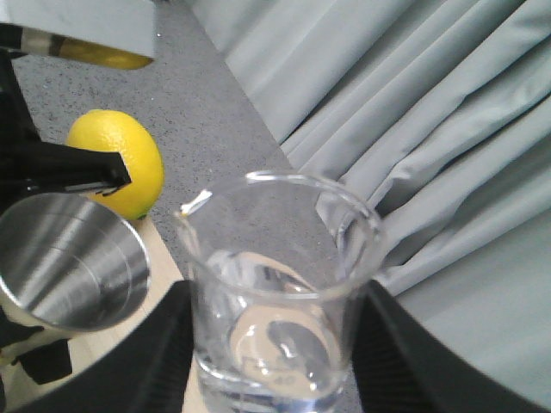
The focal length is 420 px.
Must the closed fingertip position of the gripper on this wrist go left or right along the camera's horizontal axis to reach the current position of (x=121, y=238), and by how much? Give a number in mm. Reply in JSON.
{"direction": "left", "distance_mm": 55}

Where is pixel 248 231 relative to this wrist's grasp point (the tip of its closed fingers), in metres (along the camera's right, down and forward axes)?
(-0.009, -0.022, 0.003)

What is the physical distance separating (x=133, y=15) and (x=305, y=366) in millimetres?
124

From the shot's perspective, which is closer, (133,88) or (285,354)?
(285,354)

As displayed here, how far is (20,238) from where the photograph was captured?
0.127 m

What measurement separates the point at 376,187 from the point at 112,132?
0.375 m

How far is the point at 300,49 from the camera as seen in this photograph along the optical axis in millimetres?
648

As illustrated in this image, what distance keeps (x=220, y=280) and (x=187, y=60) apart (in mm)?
600

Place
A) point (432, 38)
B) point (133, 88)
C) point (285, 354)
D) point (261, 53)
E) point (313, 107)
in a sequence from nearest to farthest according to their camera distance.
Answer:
point (285, 354)
point (133, 88)
point (432, 38)
point (313, 107)
point (261, 53)

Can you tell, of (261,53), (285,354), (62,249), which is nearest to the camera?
(285,354)

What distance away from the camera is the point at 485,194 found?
524 mm

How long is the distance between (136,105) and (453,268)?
44.8 centimetres

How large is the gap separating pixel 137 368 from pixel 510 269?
55.6 cm

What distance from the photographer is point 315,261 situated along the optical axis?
0.124 metres

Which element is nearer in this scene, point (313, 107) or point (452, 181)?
point (452, 181)

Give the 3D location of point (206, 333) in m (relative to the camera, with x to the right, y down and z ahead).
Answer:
(-0.018, 0.033, 0.104)

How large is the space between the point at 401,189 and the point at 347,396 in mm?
265

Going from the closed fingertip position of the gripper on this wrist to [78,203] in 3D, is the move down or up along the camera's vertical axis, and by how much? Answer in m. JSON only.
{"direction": "up", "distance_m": 0.030}

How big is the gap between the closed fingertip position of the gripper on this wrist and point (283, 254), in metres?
0.017

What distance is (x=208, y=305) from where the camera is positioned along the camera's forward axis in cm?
9.7

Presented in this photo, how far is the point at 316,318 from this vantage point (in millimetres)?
98

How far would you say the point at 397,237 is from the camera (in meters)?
0.563

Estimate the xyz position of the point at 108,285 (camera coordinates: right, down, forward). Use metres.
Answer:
(-0.058, 0.030, 0.145)

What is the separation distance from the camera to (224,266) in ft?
0.417

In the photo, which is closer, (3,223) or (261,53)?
(3,223)

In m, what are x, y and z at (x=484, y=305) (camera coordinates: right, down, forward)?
(0.264, 0.140, 0.546)

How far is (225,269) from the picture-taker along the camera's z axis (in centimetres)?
12.8
